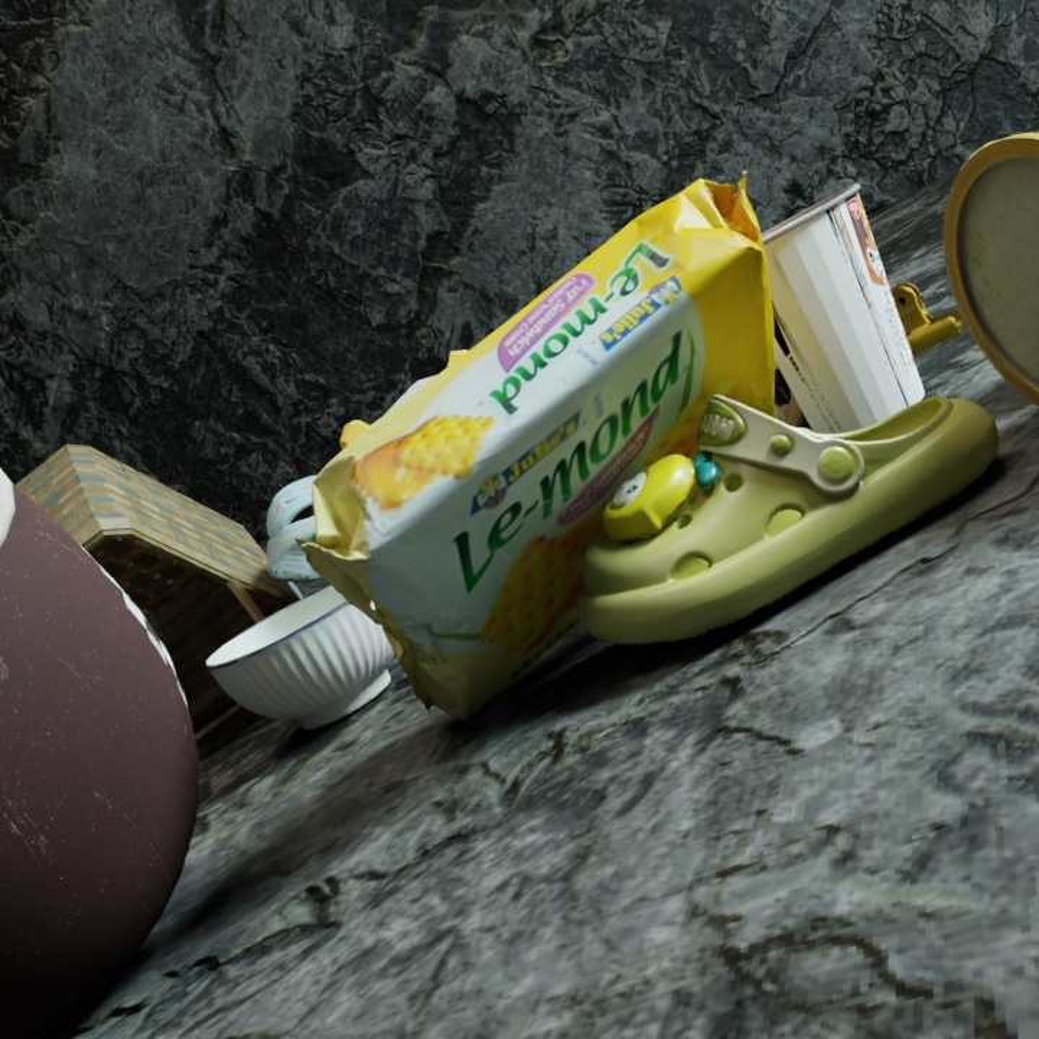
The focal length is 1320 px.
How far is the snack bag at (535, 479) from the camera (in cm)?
58.9
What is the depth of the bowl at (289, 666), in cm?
77.9
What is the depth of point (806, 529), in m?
0.507
